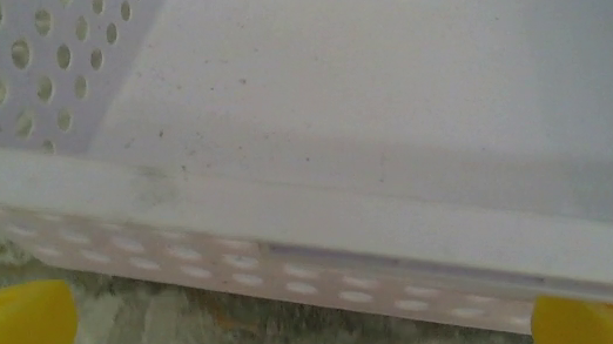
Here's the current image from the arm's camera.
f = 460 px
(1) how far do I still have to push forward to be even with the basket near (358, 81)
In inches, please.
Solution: Looks like 5.3 inches.
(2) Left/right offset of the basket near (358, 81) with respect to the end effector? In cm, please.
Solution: Around 2.6 centimetres to the right.
